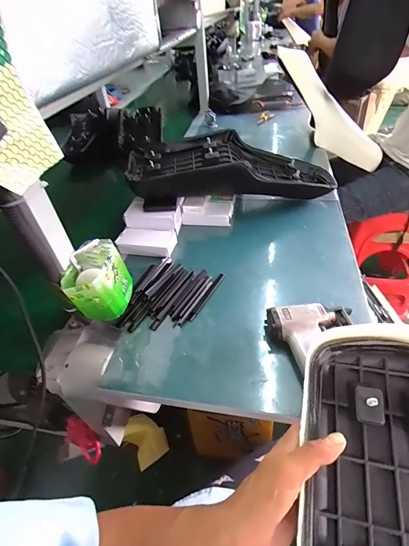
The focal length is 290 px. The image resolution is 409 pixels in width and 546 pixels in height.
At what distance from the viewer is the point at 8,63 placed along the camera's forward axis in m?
0.35

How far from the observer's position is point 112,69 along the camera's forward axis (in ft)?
2.06

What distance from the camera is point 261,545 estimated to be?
240mm

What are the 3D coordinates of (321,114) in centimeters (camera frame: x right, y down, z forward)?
(40.8, -55.3, 102.8)

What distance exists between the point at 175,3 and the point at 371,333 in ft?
4.67

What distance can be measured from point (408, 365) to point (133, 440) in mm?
1027

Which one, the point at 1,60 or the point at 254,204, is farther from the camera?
the point at 254,204

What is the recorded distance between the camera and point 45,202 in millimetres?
406

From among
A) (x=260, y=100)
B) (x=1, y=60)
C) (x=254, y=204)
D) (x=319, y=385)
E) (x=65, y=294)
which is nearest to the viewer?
(x=319, y=385)

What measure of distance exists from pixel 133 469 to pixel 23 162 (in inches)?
42.12

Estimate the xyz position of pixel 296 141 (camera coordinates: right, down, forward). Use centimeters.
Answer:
(36.6, -52.3, 117.4)

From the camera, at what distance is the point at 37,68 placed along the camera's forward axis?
410 millimetres

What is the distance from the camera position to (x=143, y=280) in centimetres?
61.1

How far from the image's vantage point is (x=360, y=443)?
282 mm

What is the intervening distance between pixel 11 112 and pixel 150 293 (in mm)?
347

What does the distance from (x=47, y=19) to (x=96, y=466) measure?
1.25m

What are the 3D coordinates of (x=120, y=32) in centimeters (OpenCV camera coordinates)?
(-18.4, -52.8, 64.6)

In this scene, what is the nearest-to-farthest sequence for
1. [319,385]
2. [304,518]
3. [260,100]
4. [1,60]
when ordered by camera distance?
[304,518], [319,385], [1,60], [260,100]

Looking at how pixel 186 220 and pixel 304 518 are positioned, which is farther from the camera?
pixel 186 220

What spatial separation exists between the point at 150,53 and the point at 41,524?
1.02 m

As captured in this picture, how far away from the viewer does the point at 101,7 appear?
1.849ft

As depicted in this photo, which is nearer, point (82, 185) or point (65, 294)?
point (65, 294)

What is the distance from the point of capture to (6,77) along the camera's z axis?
0.35 meters
